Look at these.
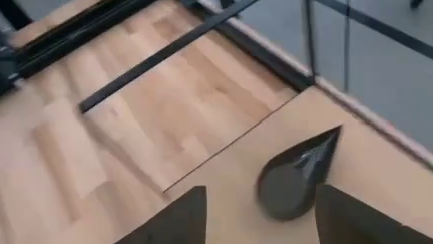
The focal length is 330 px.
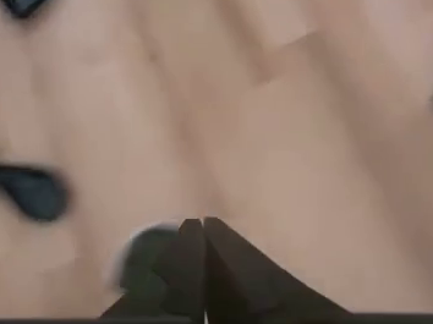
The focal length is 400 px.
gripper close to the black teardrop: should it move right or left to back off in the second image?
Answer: right
